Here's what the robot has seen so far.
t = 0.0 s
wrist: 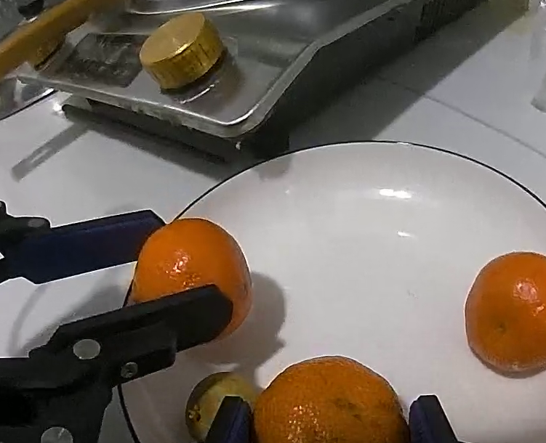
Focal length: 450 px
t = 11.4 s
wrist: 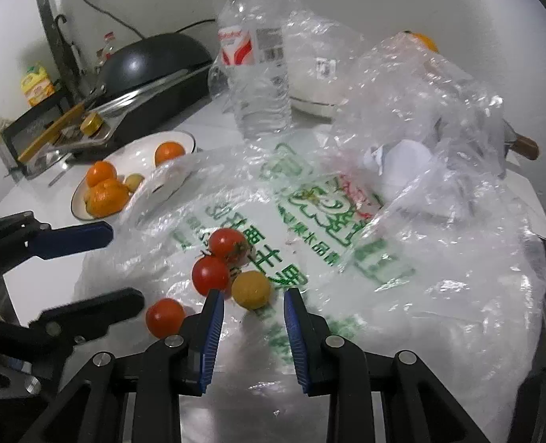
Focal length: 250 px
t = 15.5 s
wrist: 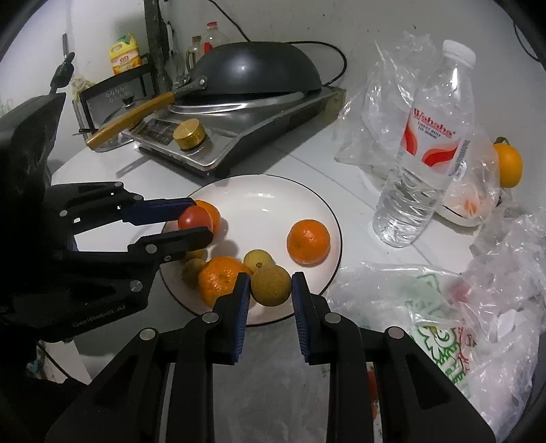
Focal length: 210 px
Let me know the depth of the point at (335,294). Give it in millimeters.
177
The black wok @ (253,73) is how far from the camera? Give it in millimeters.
296
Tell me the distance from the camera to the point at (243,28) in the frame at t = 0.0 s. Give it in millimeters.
232
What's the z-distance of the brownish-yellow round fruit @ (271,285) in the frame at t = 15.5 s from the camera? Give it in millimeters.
111
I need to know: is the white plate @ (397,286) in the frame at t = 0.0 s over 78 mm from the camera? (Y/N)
Y
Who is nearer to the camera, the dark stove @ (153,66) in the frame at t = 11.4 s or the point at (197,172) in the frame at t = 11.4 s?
point at (197,172) in the frame at t = 11.4 s
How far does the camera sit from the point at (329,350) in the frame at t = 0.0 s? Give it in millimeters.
162
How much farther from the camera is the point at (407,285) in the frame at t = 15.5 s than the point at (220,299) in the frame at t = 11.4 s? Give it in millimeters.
44
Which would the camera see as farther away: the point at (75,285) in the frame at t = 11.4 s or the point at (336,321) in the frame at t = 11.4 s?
point at (75,285) in the frame at t = 11.4 s
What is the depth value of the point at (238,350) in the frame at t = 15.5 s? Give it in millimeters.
71
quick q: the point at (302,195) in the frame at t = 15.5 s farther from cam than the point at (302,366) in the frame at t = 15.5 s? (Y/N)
Y
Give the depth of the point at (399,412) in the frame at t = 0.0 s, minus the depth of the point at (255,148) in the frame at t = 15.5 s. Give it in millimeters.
-207
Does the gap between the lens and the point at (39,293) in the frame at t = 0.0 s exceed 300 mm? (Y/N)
N
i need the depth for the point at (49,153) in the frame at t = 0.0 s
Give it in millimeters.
357
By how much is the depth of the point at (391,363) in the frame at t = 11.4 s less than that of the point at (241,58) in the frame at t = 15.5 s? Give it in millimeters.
220
